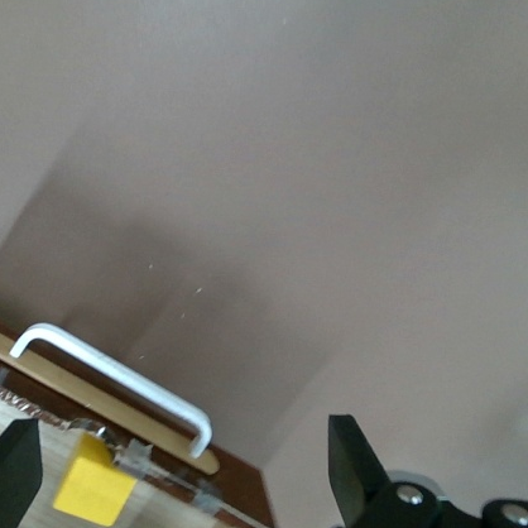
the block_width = 51mm
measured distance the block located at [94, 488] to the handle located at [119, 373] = 88mm
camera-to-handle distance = 364mm
